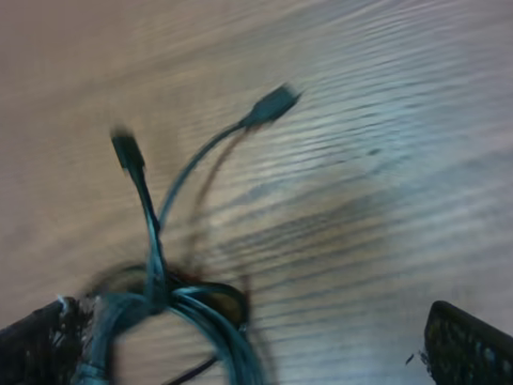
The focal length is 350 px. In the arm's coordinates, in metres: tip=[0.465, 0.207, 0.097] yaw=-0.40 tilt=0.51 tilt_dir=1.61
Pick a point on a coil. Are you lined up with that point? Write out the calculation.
Coil: pixel (167, 294)
Going straight down, the gripper lands at: (303, 257)
Error right in the picture ≈ -0.080 m
Error up in the picture ≈ -0.024 m
Picture right, in the arm's axes = (cos(yaw), sin(yaw)) = (cos(-0.40), sin(-0.40)) = (0.921, -0.389)
Picture up, in the arm's axes = (-sin(yaw), cos(yaw)) = (0.389, 0.921)
Move = error right × picture right + error up × picture up = -0.080 × (0.921, -0.389) + (-0.024) × (0.389, 0.921) = (-0.083, 0.009) m
Goal = tip + move = (0.465, 0.207) + (-0.083, 0.009) = (0.382, 0.216) m
Length of the move = √((-0.083)² + 0.009²) = 0.083 m
Lined up (within 0.02 m)? 0.083 ≥ 0.02, so no
